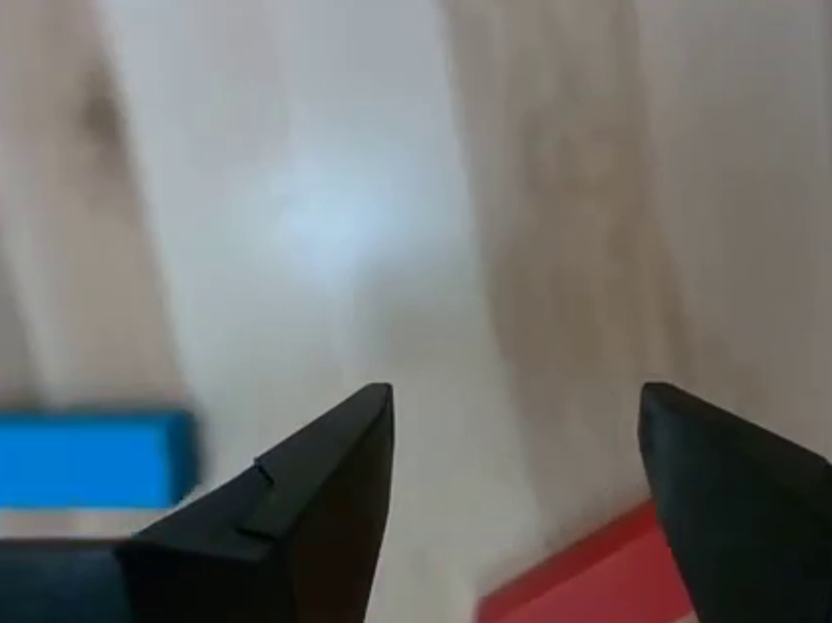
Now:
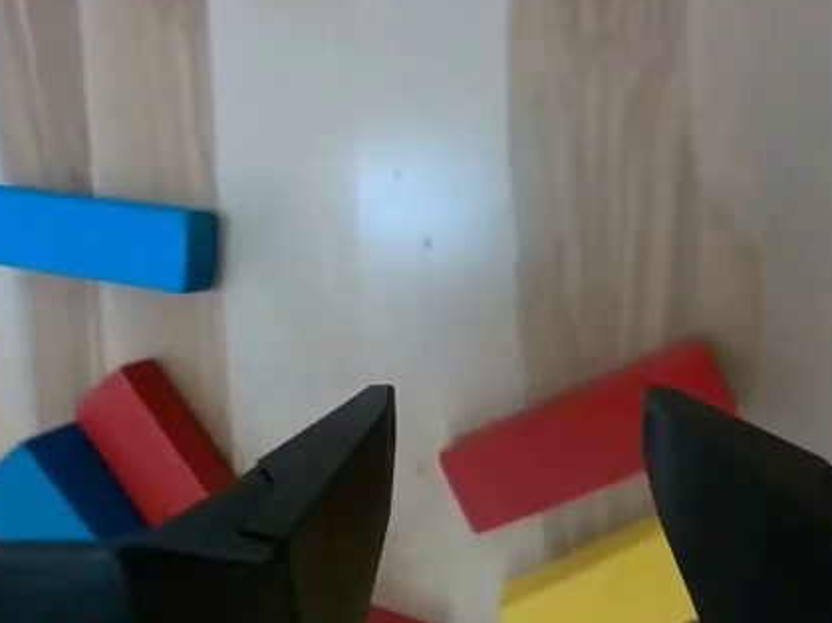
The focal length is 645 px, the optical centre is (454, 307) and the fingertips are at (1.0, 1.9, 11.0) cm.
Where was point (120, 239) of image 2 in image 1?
[90, 461]
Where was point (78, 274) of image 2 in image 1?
[49, 504]
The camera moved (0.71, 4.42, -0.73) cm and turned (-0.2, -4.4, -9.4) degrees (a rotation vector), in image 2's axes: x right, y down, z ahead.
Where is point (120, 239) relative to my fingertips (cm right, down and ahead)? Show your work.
Match in image 1: (90, 461)
Lens distortion: small
Without the rotation = (90, 461) rotated by (0.2, 4.4, 9.4) degrees = (134, 397)
Shift in y = 397 - 239 = 158 px
Pixels from centre = 397 - 307 = 90 px
Depth = (focal length * move down - pixels from centre * move ahead) / shift = (645 * 4.42 - 90 * (-0.73)) / 158 = (2850.9 - (-65.7)) / 158 = 2916.6 / 158 = 18.5 cm
Right of the camera = (x - centre x) * depth / focal length = (120 - 454) * 18.5 / 645 = -9.6 cm
Down from the camera = (y - centre y) * depth / focal length = (239 - 307) * 18.5 / 645 = -2.0 cm
From the fingertips = (right, down, depth) - fingertips = (-9.6, -2.0, 18.5) - (1.0, 1.9, 11.0) = (-10.6, -3.9, 7.5) cm
Between the fingers? no
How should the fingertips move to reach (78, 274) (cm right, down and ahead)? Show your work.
Match in image 1: (49, 504)
Lens distortion: small
Without the rotation = (49, 504) rotated by (0.2, 4.4, 9.4) degrees = (90, 431)
Shift in y = 431 - 274 = 157 px
Pixels from centre = 431 - 307 = 124 px
Depth = (focal length * move down - pixels from centre * move ahead) / shift = (645 * 4.42 - 124 * (-0.73)) / 157 = (2850.9 - (-90.52)) / 157 = 2941.42 / 157 = 18.7 cm
Right of the camera = (x - centre x) * depth / focal length = (78 - 454) * 18.7 / 645 = -10.9 cm
Down from the camera = (y - centre y) * depth / focal length = (274 - 307) * 18.7 / 645 = -1.0 cm
From the fingertips = (right, down, depth) - fingertips = (-10.9, -1.0, 18.7) - (1.0, 1.9, 11.0) = (-11.9, -2.9, 7.7) cm
Between the fingers? no
